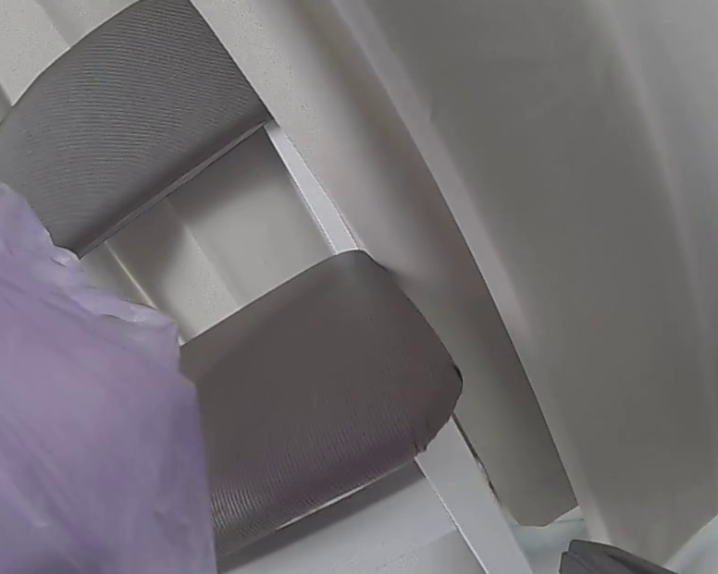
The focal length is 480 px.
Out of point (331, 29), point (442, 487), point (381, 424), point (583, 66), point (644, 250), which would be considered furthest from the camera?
point (331, 29)

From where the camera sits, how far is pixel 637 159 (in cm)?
30.8

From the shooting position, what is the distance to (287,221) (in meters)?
0.583

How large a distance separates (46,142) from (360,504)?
52.3 cm

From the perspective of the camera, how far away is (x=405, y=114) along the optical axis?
0.934 feet

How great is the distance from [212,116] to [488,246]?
0.345 m

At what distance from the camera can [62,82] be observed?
1.536 ft

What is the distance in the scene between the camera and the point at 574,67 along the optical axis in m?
0.285

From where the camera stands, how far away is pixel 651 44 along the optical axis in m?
0.264

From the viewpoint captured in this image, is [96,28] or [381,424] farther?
[96,28]

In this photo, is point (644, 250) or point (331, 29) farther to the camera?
point (331, 29)

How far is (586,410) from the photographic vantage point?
0.344 meters

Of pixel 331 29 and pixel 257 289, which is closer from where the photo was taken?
pixel 331 29

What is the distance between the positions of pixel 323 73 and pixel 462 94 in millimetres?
152

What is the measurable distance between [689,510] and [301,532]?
0.431 m

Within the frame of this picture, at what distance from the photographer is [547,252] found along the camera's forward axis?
1.007 feet

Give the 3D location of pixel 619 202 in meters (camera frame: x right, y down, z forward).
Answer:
(0.183, -0.060, 0.312)

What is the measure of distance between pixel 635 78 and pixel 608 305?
161 millimetres

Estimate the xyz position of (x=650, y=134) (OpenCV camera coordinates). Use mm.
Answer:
(207, -110, 304)

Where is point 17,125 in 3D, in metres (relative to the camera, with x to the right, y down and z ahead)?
(-0.400, -0.197, 0.473)

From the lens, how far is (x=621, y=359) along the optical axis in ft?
1.119

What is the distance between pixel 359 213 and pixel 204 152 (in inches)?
8.25

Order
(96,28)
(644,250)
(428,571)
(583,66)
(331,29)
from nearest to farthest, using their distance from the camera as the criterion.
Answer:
(583,66), (644,250), (331,29), (96,28), (428,571)
